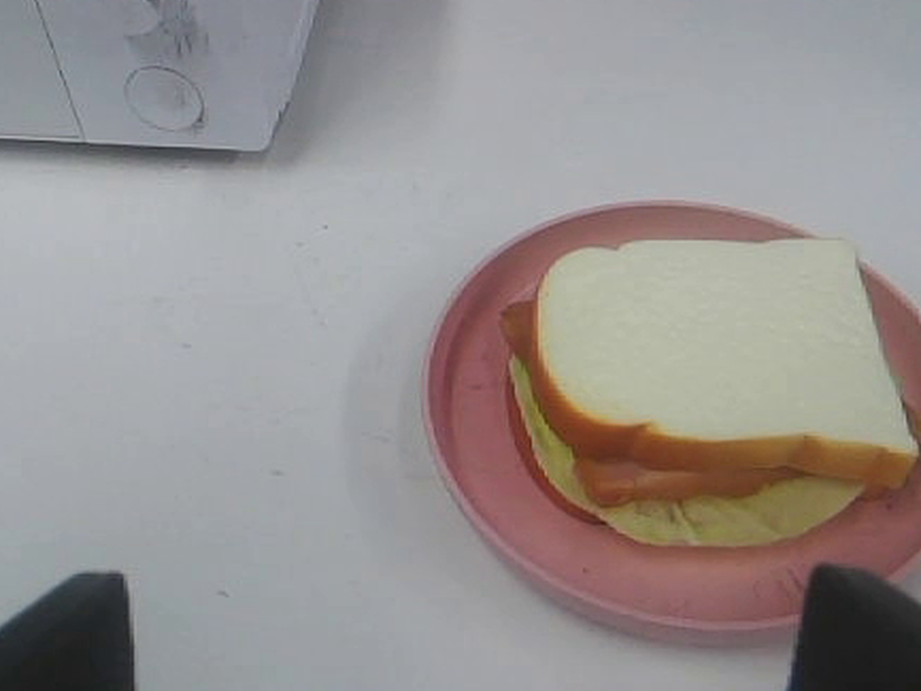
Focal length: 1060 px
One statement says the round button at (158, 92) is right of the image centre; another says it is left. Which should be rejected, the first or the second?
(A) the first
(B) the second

A

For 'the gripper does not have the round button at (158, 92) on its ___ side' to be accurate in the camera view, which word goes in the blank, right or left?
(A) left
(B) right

B

